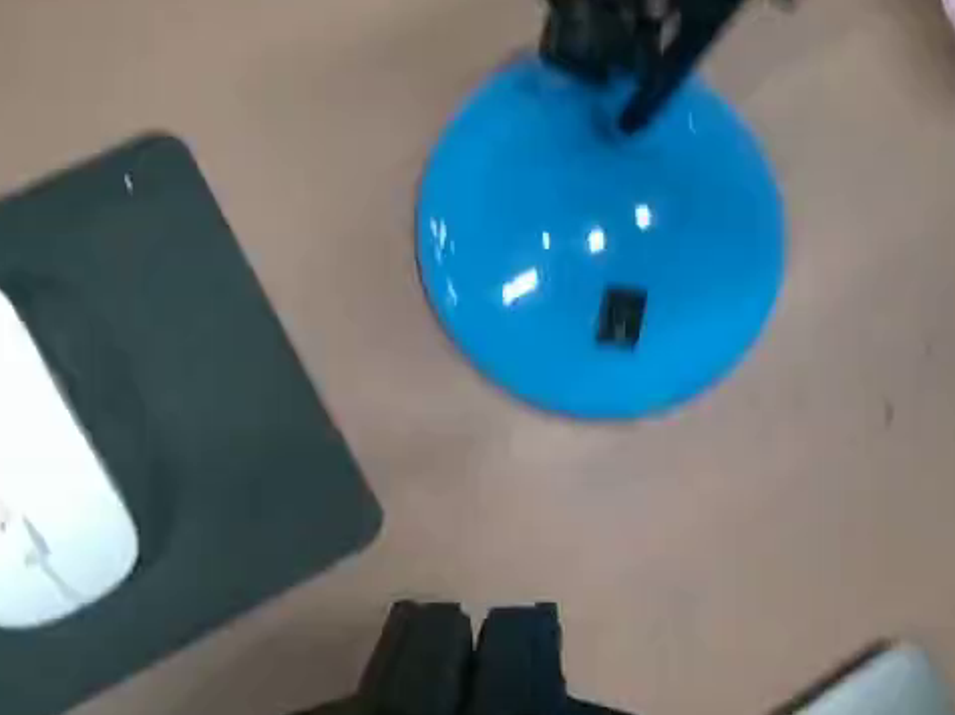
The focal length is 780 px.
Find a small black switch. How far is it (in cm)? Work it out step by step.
Pixel: (620, 316)
Edge pixels: (616, 346), (626, 287)
Span in the image = √((626 - 616)² + (346 - 287)²) = 60 px
Real span ≈ 2.0 cm
Distance from the camera = focal length · real span / span in the image = 780 · 2.0 / 60 = 26.0 cm
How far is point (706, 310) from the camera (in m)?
0.29
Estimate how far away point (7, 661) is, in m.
0.25
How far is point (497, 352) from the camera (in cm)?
27.5
